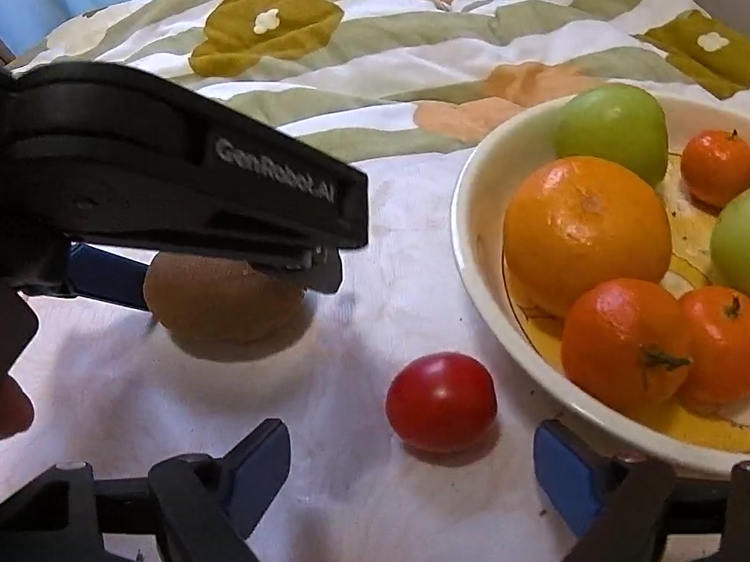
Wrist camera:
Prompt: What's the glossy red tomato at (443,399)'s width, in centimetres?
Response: Just about 3.3 centimeters.

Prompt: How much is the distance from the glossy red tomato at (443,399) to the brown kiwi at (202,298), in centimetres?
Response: approx 9.4 centimeters

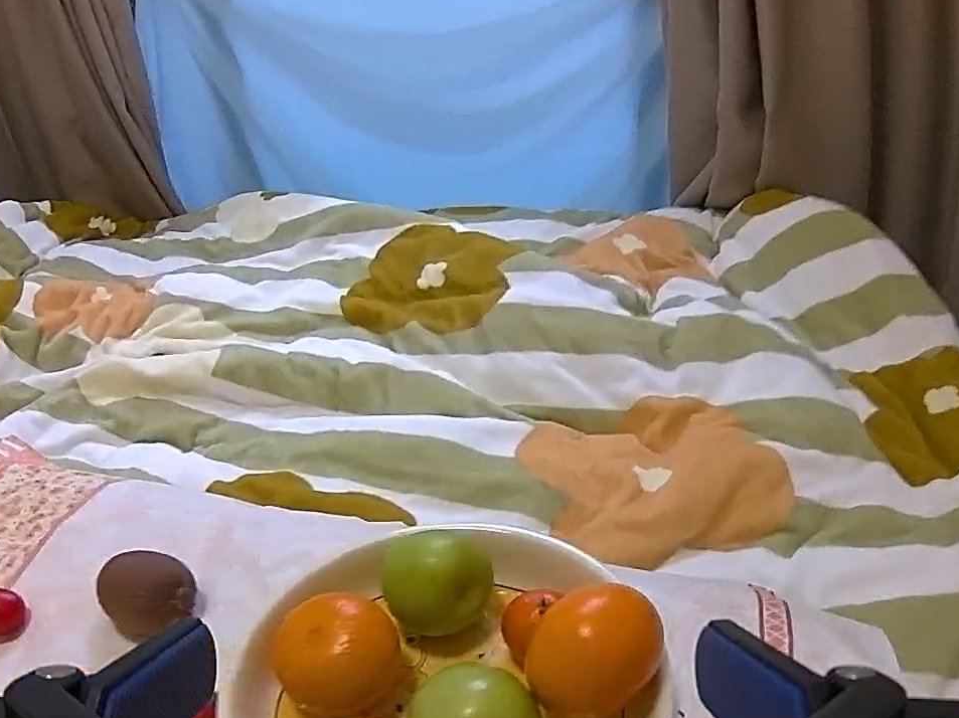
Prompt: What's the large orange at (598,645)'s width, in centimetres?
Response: Just about 6.0 centimeters.

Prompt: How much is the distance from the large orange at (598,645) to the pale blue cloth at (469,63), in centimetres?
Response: approx 139.0 centimeters

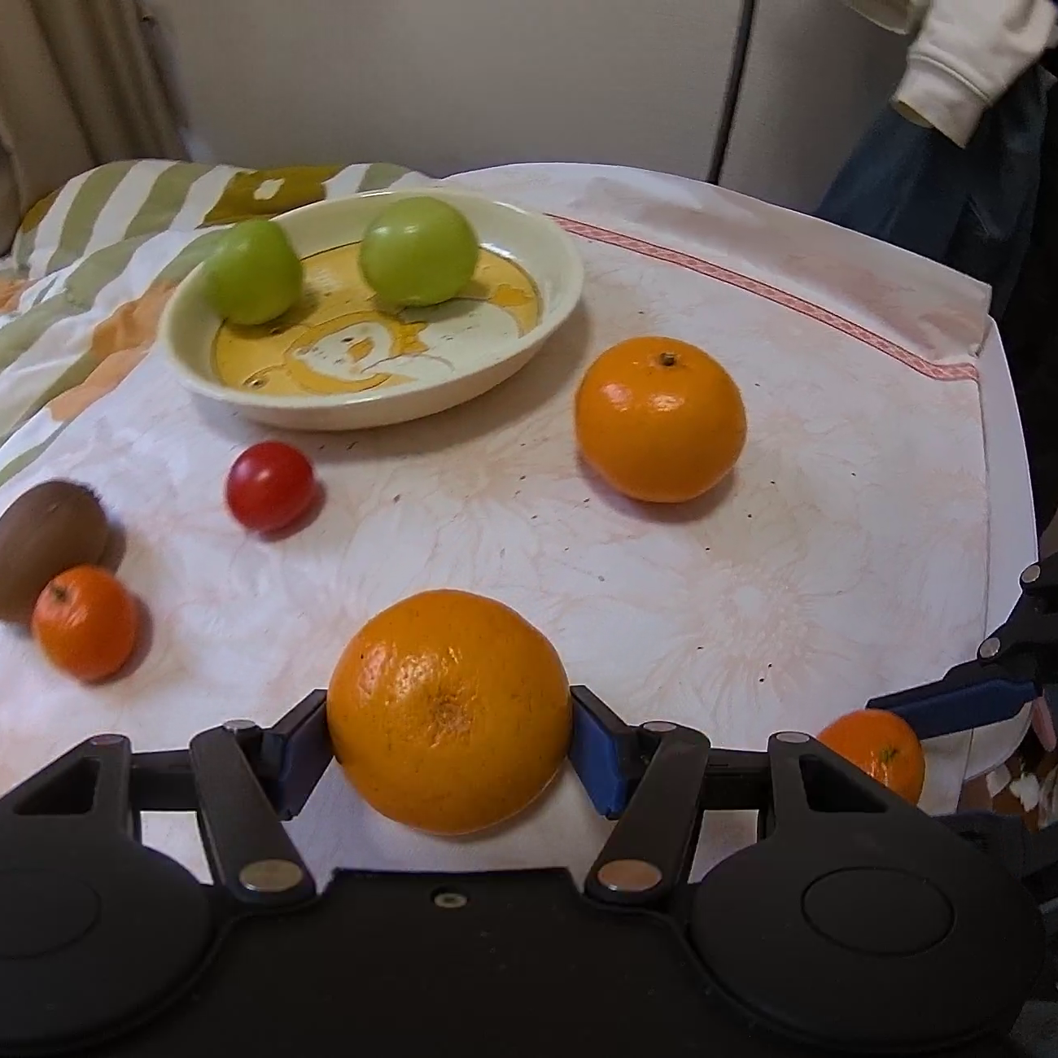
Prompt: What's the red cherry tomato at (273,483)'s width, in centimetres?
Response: Just about 3.2 centimeters.

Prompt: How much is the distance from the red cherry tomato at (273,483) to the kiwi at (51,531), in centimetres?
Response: approx 8.6 centimeters

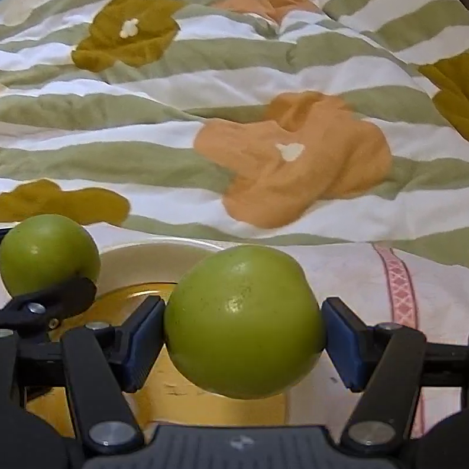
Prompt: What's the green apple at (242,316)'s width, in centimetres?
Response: Just about 4.7 centimeters.

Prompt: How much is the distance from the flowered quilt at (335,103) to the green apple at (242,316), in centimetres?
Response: approx 59.4 centimeters

